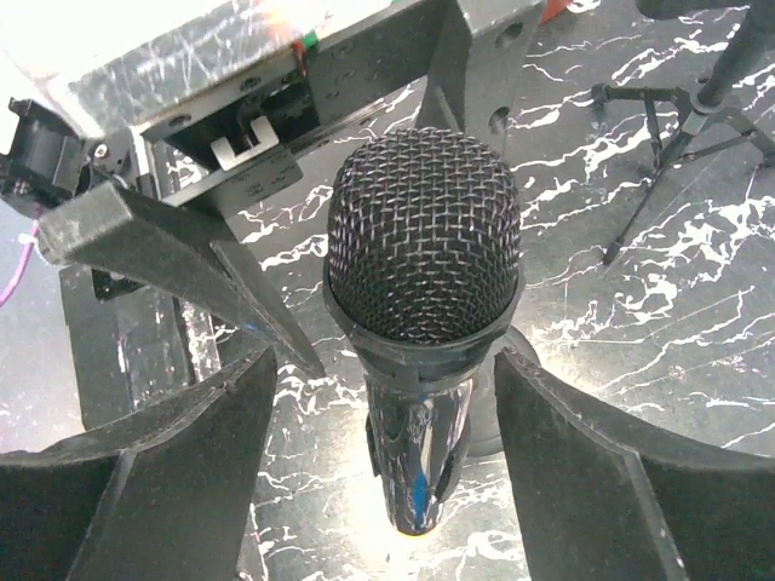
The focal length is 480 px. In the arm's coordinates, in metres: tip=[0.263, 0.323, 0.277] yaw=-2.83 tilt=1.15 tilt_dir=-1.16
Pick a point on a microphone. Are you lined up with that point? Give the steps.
Microphone: pixel (424, 283)
Spot straight below the gripper: (383, 358)
Gap right in the image ≈ 0.019 m
Gap up in the image ≈ 0.011 m
Image right, in the arm's axes = (cos(yaw), sin(yaw)) = (cos(-2.83), sin(-2.83)) = (-0.952, -0.307)
Image up, in the arm's axes = (-sin(yaw), cos(yaw)) = (0.307, -0.952)
Move = gap right × image right + gap up × image up = 0.019 × (-0.952, -0.307) + 0.011 × (0.307, -0.952) = (-0.015, -0.016) m
Target = tip + move = (0.263, 0.323) + (-0.015, -0.016) = (0.248, 0.307) m
Length of the move = √((-0.015)² + (-0.016)²) = 0.022 m
Lined up (within 0.02 m)? 0.022 ≥ 0.02, so no
